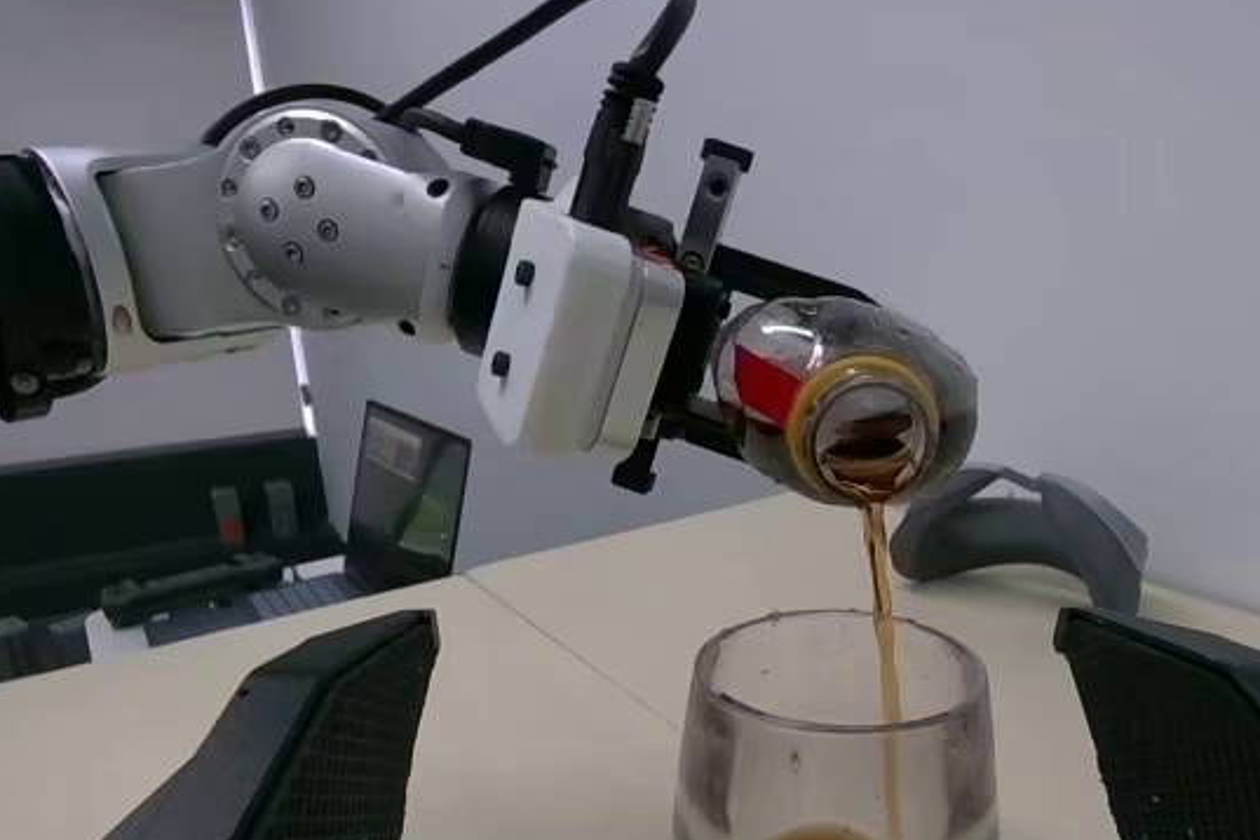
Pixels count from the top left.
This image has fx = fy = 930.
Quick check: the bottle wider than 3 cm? yes
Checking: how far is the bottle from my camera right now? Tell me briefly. About 18.9 cm from the camera.
